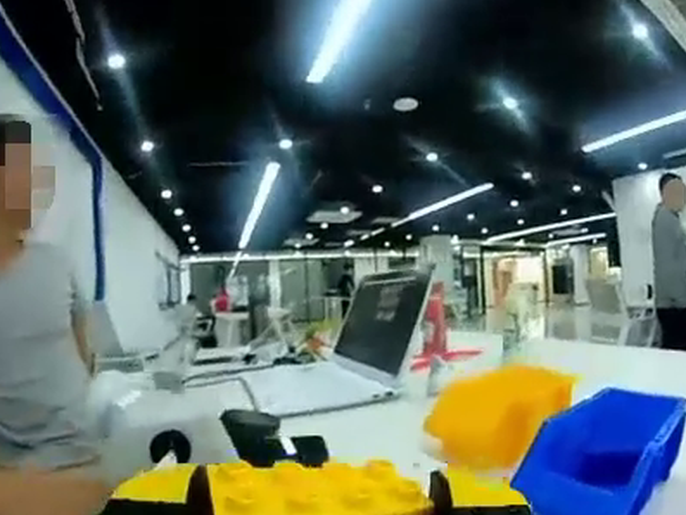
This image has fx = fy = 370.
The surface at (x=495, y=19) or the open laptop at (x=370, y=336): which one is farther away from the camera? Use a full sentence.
Ranking the surface at (x=495, y=19) and the open laptop at (x=370, y=336) by depth, the farther comes out as the surface at (x=495, y=19).
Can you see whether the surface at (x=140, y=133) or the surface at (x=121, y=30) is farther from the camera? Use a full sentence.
Of the surface at (x=140, y=133) and the surface at (x=121, y=30), the one farther from the camera is the surface at (x=140, y=133).
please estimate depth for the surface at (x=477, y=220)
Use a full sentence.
The distance from the camera to the surface at (x=477, y=220) is 536 centimeters.
